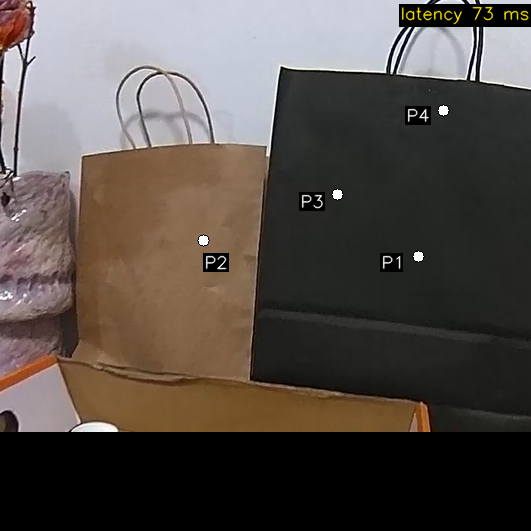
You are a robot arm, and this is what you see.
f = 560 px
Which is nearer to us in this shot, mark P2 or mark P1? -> mark P1
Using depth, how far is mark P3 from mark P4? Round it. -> approximately 11 centimetres
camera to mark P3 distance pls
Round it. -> approximately 45 centimetres
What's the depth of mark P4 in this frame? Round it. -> approximately 43 centimetres
